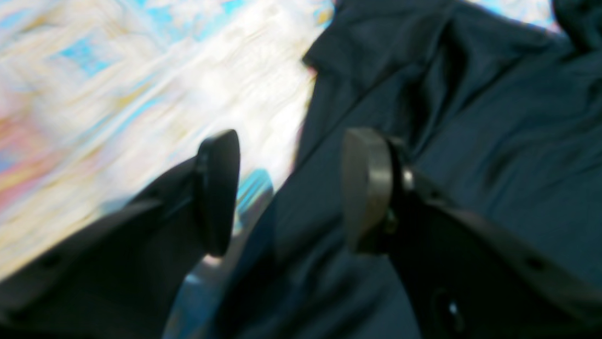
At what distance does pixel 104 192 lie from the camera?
18.7cm

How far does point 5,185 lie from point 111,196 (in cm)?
5.7

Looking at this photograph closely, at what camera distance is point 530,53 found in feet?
0.915

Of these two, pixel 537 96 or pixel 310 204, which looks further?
pixel 537 96

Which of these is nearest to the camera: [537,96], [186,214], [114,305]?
[114,305]

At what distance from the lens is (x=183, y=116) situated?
0.204m

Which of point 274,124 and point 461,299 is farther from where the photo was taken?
point 274,124

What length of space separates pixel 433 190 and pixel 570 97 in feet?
1.014

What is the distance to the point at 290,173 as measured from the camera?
8.66 inches

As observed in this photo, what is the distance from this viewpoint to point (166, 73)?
203 mm

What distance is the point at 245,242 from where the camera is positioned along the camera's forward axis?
207 millimetres

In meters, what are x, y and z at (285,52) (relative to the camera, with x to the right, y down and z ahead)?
(-0.012, -0.089, 0.226)

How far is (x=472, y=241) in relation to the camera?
0.205ft

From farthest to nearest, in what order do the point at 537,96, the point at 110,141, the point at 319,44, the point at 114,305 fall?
the point at 537,96 > the point at 319,44 > the point at 110,141 > the point at 114,305

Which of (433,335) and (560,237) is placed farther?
(560,237)

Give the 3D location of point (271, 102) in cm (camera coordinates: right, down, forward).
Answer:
(-2.2, -4.9, 22.1)

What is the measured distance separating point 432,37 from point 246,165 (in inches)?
7.61

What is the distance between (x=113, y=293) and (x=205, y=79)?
17.5 cm

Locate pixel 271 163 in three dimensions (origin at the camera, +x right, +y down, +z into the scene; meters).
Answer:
(-0.022, -0.005, 0.217)

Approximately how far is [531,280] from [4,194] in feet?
0.811

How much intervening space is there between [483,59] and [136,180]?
297 mm

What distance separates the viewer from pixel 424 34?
0.255 metres

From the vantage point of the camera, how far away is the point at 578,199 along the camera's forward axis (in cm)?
26.9
